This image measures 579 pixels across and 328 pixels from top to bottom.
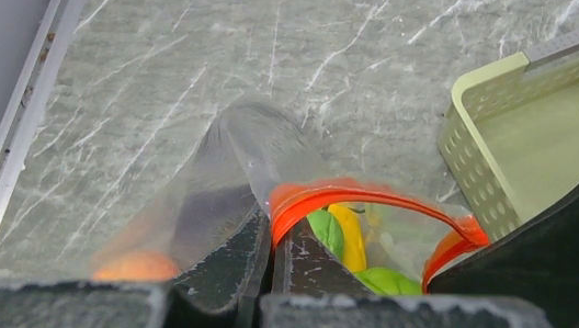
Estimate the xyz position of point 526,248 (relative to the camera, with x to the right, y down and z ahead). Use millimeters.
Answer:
(84, 30, 165)

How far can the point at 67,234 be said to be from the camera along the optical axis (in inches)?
14.80

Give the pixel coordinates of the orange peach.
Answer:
(136, 267)

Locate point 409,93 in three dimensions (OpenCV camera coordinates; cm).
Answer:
(10.4, -6.1, 40.7)

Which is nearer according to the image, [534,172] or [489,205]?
[489,205]

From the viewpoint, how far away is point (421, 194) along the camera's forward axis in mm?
376

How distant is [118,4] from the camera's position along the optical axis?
44.8 centimetres

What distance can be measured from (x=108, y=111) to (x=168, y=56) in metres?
0.072

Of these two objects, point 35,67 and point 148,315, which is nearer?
point 148,315

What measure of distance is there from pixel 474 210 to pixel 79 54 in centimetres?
36.7

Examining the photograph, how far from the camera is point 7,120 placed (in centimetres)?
43.3

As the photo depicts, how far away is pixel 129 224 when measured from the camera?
0.377 meters

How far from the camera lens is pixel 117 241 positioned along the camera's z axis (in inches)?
14.65

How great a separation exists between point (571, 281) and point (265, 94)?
29.4 centimetres

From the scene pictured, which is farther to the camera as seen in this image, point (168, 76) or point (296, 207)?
point (168, 76)

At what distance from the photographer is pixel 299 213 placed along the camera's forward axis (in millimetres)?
123

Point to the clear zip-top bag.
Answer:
(238, 146)

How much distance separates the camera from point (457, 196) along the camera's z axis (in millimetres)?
375

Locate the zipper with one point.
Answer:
[354, 199]

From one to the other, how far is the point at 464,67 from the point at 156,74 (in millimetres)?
274
